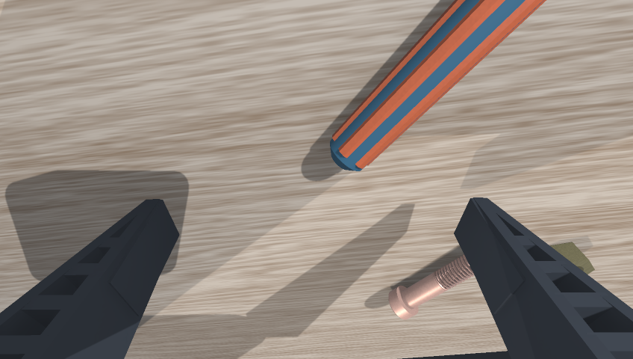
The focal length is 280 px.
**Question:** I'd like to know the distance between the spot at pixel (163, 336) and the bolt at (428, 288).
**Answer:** around 0.17 metres

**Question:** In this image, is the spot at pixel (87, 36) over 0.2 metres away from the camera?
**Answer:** no

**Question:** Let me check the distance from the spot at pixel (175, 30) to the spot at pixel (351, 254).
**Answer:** around 0.11 metres

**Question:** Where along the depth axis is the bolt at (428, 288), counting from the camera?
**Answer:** around 0.13 metres

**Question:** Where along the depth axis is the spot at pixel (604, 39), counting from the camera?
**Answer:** around 0.08 metres

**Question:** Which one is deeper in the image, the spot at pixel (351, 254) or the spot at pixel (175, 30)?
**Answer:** the spot at pixel (351, 254)

